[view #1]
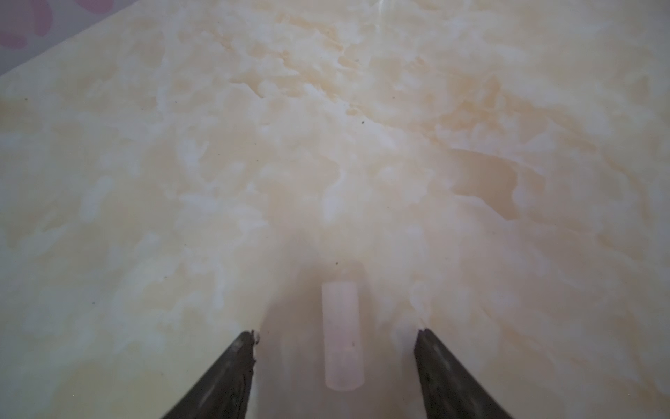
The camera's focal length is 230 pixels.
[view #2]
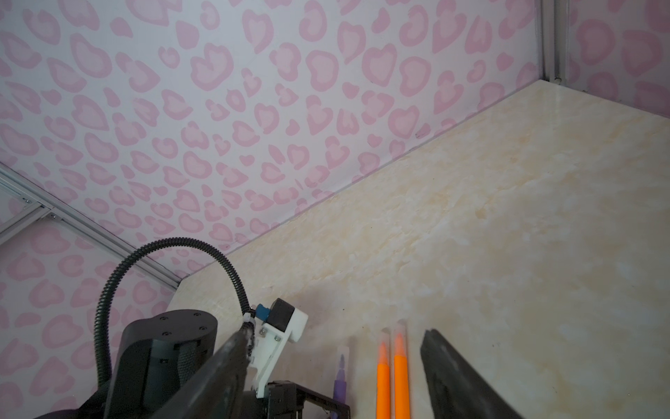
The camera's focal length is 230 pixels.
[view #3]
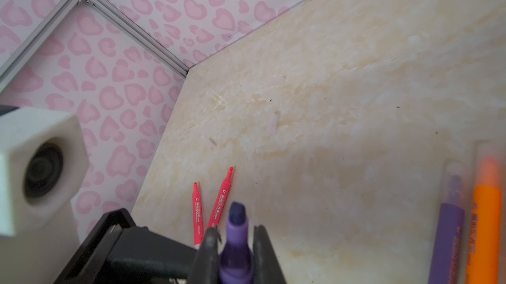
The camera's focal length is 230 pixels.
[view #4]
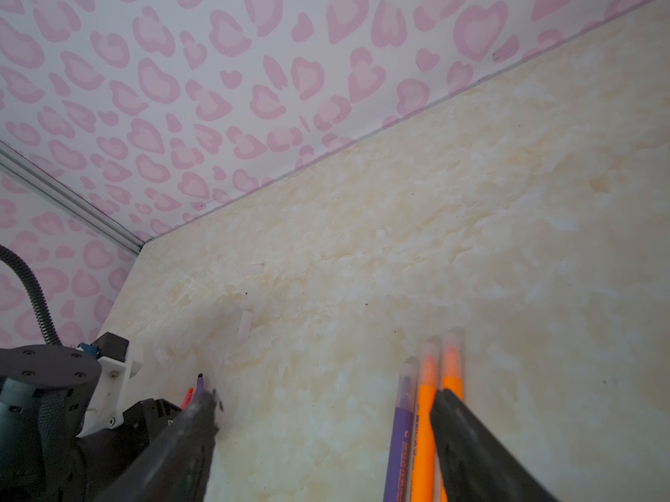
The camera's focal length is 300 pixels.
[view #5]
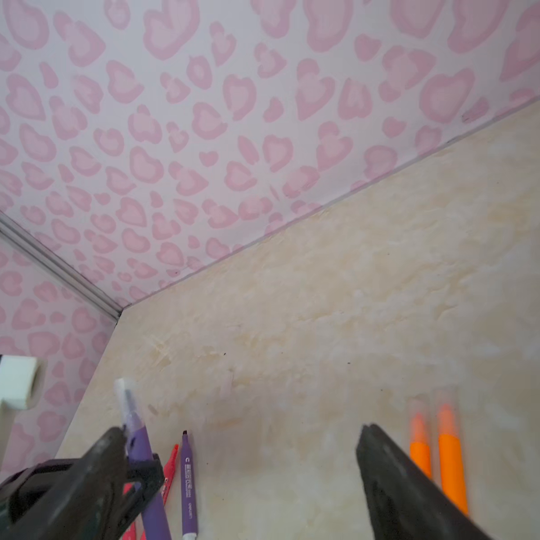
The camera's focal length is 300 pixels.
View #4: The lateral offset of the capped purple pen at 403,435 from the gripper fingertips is 7.0 centimetres right.
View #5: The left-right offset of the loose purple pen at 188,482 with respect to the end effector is 6.1 centimetres left.
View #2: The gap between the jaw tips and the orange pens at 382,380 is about 23.3 centimetres.
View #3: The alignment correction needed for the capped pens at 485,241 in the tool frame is 18.7 centimetres right and 6.9 centimetres down.
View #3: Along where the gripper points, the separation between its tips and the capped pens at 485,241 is 4.6 centimetres.
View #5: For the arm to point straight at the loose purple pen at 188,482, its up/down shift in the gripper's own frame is 29.8 centimetres down.
